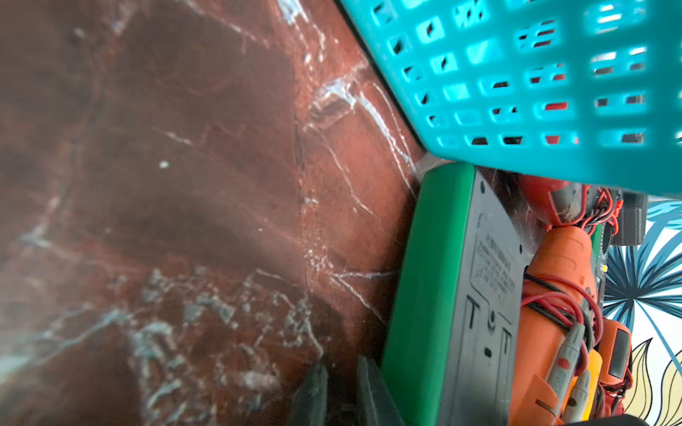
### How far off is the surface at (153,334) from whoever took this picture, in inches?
Around 2.6 in

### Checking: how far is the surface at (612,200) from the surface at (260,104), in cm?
Around 36.0 cm

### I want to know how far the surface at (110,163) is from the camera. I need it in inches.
Around 2.4 in

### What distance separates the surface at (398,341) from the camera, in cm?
Around 9.7 cm

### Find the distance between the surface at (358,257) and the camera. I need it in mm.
Around 110 mm

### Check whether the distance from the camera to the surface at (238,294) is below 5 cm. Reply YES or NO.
NO

